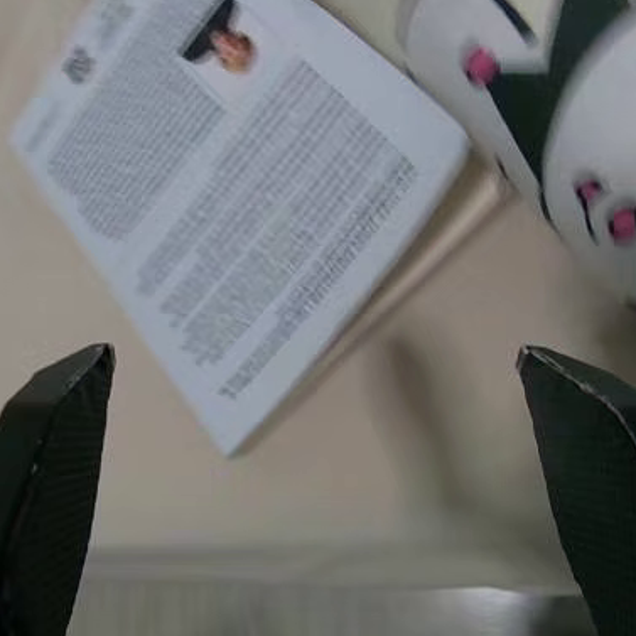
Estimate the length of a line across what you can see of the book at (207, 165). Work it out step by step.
True size: about 12.5 cm
Edges: (108, 282), (333, 17)
Size in the image = sqrt((333 - 108)^2 + (282 - 17)^2) = 348 px
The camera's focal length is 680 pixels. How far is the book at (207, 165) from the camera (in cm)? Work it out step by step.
Distance = focal length * true size / size in the image = 680 * 12.5 / 348 = 24.4 cm
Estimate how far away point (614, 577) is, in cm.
8.1
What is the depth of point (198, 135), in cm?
24.5
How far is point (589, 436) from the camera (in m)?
0.089
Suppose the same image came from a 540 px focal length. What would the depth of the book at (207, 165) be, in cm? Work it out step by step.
Distance = focal length * true size / size in the image = 540 * 12.5 / 348 = 19.4 cm
